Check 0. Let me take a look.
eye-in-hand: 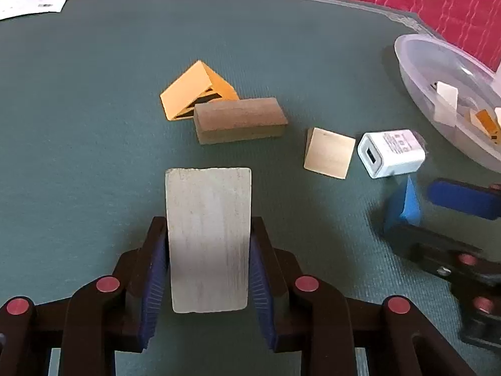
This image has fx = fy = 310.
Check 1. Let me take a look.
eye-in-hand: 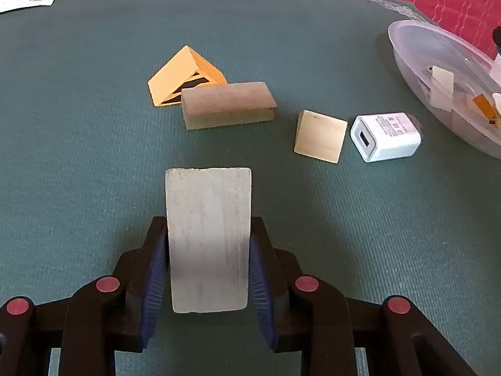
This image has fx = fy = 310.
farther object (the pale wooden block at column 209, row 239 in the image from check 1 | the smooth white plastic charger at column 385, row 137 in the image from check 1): the smooth white plastic charger
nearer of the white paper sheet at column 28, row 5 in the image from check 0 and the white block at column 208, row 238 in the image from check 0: the white block
